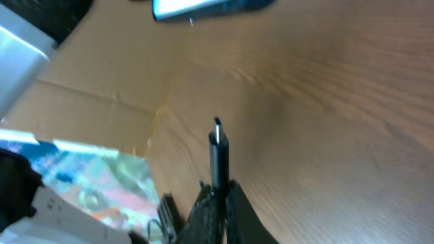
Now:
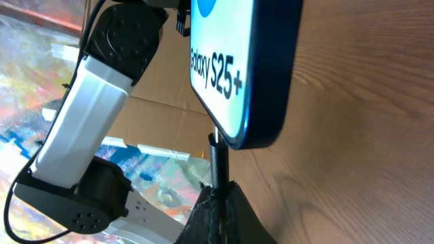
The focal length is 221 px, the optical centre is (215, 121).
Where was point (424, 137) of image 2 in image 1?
[335, 127]
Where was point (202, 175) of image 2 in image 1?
[133, 173]
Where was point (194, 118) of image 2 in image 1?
[126, 111]
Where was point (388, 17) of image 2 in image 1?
[311, 22]
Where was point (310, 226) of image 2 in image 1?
hidden
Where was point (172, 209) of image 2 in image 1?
[97, 212]
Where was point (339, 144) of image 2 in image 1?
[268, 136]
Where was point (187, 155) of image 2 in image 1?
[116, 151]
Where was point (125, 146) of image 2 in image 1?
[36, 142]
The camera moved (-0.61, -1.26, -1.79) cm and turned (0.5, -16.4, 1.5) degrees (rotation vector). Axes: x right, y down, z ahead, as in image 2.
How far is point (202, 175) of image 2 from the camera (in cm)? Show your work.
Same point in image 1: (133, 173)
Lens distortion: small
Corrected for the turn = (133, 173) rotated by (-0.5, 16.4, -1.5) degrees = (201, 173)
Shift in y = 173 - 175 = -2 px, too small to triangulate
Depth by eye ≈ 104.8 cm
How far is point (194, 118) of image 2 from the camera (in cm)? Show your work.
Same point in image 1: (126, 111)
Lens distortion: small
Corrected for the turn = (126, 111) rotated by (-0.5, 16.4, -1.5) degrees = (193, 115)
Shift in y = 115 - 118 = -3 px, too small to triangulate
Depth by eye ≈ 94.8 cm
